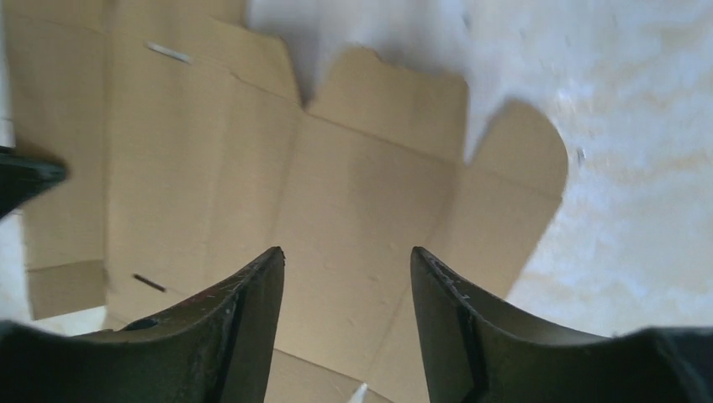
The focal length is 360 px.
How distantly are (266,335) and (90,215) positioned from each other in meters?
0.232

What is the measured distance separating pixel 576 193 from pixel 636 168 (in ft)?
0.090

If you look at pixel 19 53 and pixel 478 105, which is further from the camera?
pixel 19 53

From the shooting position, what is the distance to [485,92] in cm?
17.7

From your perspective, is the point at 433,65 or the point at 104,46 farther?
the point at 104,46

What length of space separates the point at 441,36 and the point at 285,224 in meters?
0.142

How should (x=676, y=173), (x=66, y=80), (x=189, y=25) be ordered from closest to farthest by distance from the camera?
(x=676, y=173)
(x=189, y=25)
(x=66, y=80)

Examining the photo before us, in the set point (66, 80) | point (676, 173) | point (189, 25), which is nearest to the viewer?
point (676, 173)

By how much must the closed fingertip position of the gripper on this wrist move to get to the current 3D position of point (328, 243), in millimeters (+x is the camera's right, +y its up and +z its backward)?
(-14, -5, -81)

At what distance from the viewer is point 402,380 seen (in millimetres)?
251

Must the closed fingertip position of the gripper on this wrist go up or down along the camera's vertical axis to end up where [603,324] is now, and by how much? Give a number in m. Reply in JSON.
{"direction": "down", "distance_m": 0.046}

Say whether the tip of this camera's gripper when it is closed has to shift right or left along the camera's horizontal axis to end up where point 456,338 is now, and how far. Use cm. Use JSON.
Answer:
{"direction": "right", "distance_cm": 2.7}

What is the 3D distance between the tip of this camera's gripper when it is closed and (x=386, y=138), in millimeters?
77

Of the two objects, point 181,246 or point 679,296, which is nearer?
point 679,296

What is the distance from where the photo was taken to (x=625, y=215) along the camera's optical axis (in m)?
0.178

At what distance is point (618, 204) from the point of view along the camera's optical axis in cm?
17.7

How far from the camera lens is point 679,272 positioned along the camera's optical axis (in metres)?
0.180

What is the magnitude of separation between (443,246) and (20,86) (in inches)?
10.58

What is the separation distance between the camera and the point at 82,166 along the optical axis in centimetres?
25.3

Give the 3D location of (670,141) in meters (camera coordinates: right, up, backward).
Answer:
(0.142, 0.028, -0.163)

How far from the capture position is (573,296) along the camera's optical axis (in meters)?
0.199

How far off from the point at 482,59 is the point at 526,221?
0.283ft

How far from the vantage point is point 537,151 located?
0.179 meters

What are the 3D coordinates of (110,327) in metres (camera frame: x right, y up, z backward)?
(-0.221, -0.110, -0.322)

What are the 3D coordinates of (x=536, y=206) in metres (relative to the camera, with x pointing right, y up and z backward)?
(0.094, -0.002, -0.188)

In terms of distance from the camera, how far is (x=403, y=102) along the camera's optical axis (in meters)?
0.189

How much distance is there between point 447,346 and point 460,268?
125 mm
